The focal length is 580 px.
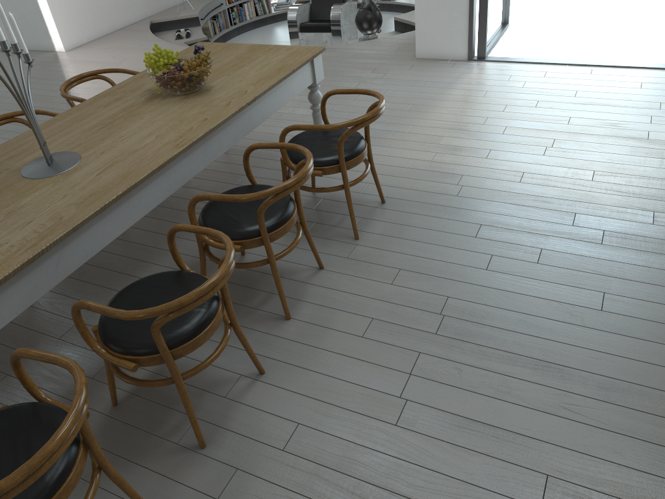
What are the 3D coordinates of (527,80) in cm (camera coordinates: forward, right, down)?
(495, 168, -130)

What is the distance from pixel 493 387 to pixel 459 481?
0.45 m

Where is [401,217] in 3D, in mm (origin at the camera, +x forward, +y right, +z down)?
(3424, 407, -88)

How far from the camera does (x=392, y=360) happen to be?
8.22 feet

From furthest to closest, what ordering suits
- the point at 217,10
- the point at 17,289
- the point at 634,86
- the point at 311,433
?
the point at 217,10, the point at 634,86, the point at 311,433, the point at 17,289

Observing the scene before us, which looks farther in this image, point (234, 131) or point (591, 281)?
point (234, 131)

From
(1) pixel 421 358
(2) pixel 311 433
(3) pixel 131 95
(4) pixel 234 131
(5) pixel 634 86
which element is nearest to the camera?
(2) pixel 311 433

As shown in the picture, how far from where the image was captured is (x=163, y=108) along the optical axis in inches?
122

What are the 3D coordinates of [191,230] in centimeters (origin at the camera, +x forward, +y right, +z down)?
(225, -55, 0)

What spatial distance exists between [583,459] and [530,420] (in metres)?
0.22

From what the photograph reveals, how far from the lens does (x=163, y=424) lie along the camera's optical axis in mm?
2354

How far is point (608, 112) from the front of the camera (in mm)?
4290

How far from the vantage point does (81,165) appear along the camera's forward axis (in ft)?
8.55

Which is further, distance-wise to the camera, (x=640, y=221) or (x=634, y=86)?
(x=634, y=86)

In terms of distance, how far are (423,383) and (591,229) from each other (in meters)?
1.43

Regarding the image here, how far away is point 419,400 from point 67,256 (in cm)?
149

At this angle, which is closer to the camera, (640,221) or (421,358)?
(421,358)

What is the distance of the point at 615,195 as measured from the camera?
337 cm

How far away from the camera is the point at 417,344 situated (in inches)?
101

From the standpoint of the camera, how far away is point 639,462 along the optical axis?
78.8 inches

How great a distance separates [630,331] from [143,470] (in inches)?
82.3

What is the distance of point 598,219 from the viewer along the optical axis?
320 cm

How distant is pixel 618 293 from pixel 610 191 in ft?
3.05
